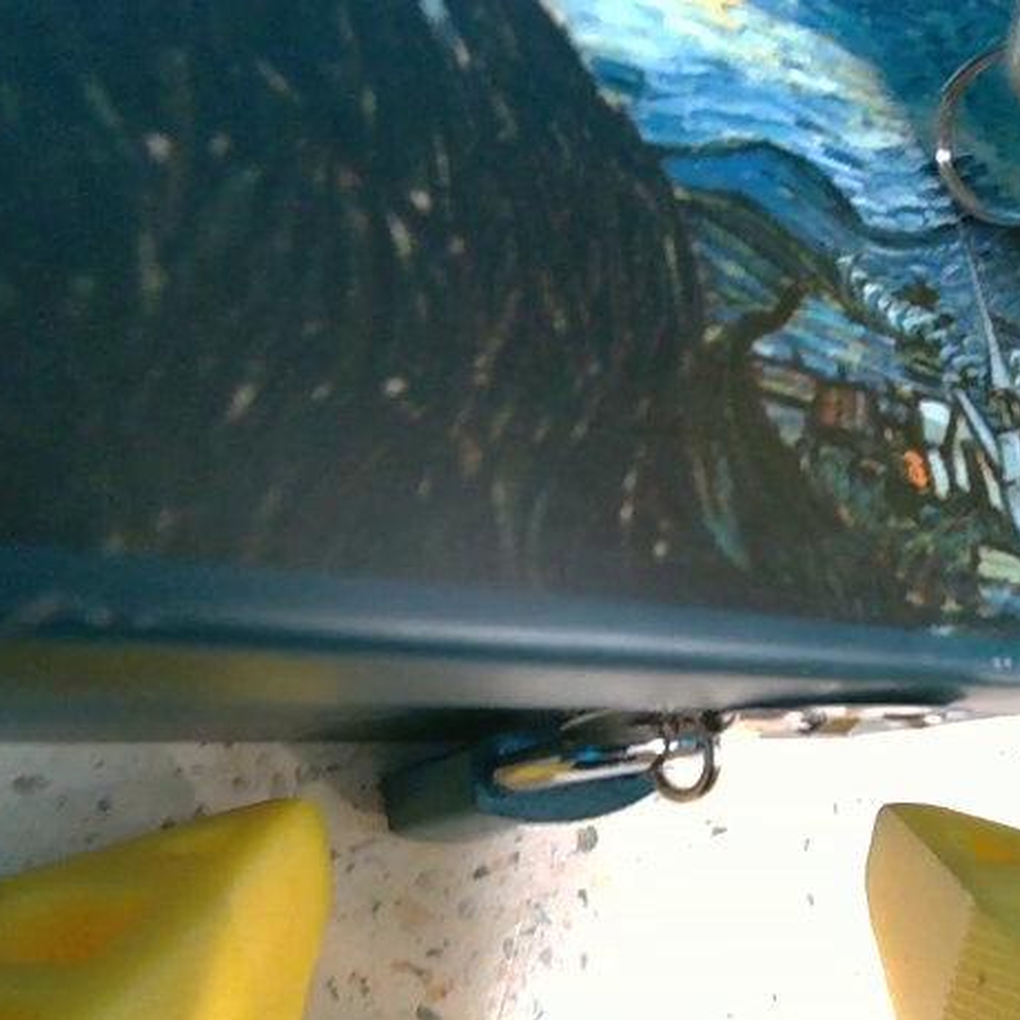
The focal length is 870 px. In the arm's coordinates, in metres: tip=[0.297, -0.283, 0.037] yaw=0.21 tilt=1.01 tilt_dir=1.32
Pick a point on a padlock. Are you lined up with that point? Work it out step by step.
Padlock: at (542, 772)
Where the gripper would land if lowered straight down: (482, 853)
Gap right in the image ≈ -0.012 m (measured in the arm's xy plane; from this camera angle, the point appears right of the landing spot)
Gap up in the image ≈ 0.006 m
Image right, in the arm's axes = (cos(yaw), sin(yaw)) = (cos(0.21), sin(0.21)) = (0.978, 0.208)
Image up, in the arm's axes = (-sin(yaw), cos(yaw)) = (-0.208, 0.978)
Move = gap right × image right + gap up × image up = -0.012 × (0.978, 0.208) + 0.006 × (-0.208, 0.978) = (-0.013, 0.003) m
New position = tip + move = (0.297, -0.283) + (-0.013, 0.003) = (0.284, -0.280) m
Length of the move = √((-0.013)² + 0.003²) = 0.013 m
Lined up (within 0.02 m)? 0.013 < 0.02, so yes
